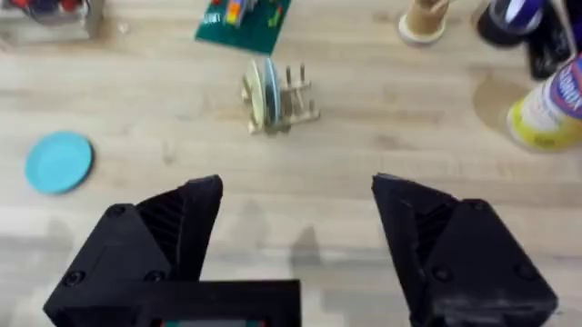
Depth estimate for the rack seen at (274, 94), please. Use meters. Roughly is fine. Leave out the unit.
0.50
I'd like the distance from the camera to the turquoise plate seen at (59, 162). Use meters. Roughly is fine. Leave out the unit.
0.58
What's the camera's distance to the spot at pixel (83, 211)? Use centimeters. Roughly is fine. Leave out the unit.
56
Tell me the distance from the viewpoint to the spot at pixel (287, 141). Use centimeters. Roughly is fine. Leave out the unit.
59
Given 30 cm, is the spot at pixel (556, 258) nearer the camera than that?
Nope
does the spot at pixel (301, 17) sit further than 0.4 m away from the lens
Yep
